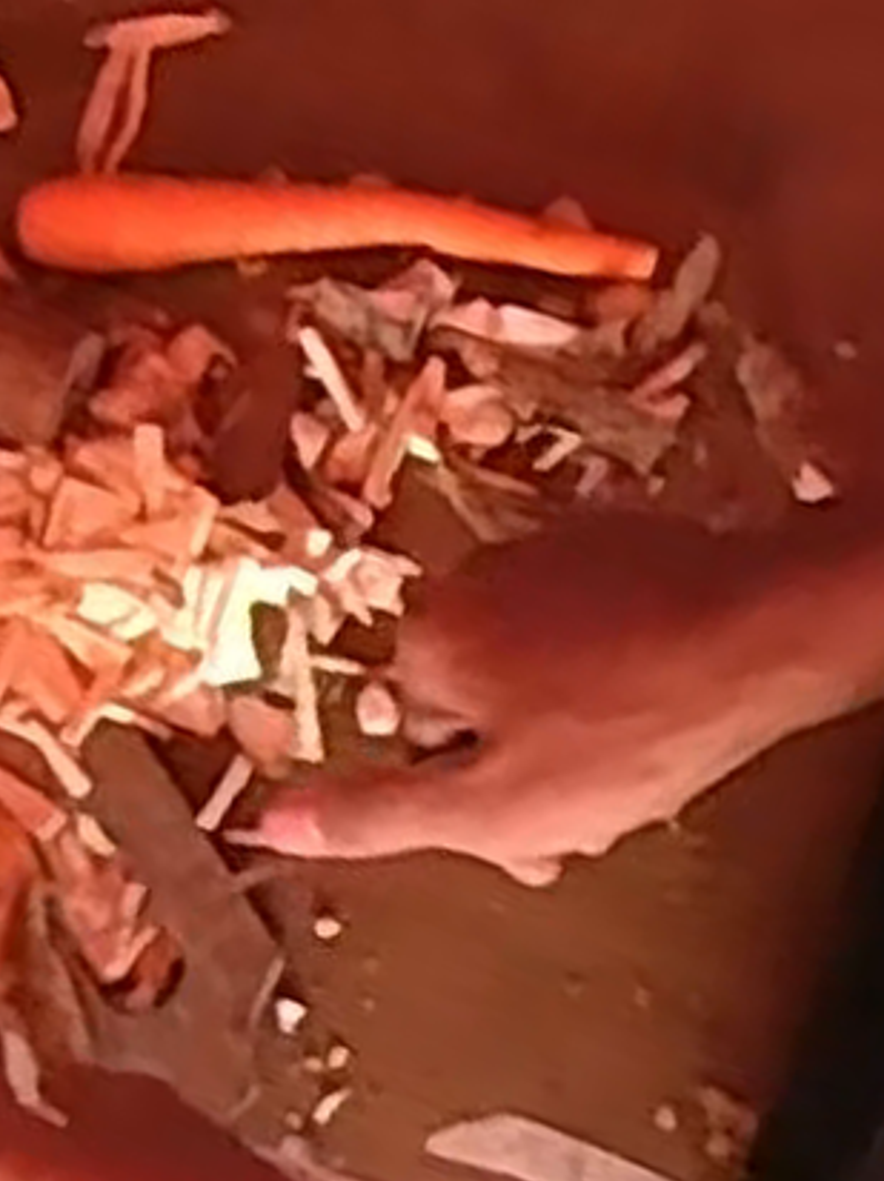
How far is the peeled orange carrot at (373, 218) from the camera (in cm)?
67.6
